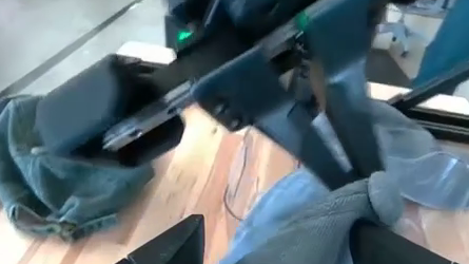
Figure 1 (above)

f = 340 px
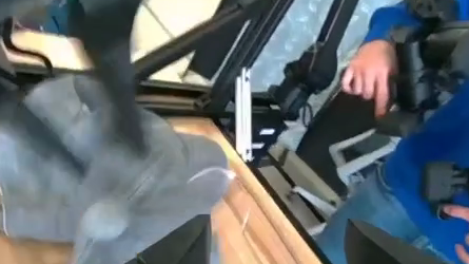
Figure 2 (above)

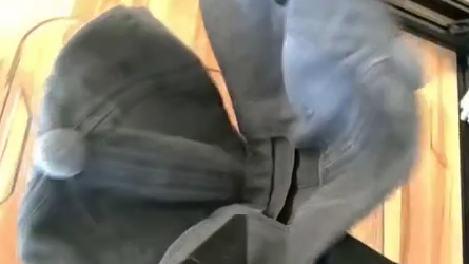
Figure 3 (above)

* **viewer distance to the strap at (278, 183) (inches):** 6
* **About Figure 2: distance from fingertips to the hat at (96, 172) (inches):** 10
